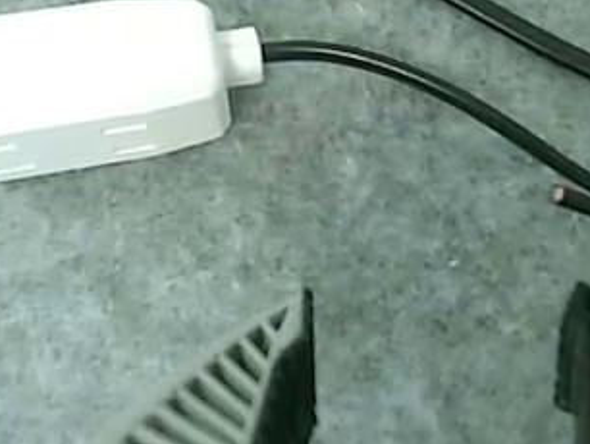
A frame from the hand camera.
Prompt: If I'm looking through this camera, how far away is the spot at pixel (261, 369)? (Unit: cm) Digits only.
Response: 10.9

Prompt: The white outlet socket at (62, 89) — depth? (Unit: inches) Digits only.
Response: 5.9

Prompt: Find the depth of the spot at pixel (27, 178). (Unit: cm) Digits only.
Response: 17.8

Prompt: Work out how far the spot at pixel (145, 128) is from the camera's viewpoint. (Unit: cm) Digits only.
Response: 15.7

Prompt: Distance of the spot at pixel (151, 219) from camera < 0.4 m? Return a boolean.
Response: True

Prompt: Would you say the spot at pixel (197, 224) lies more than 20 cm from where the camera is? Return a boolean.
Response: False

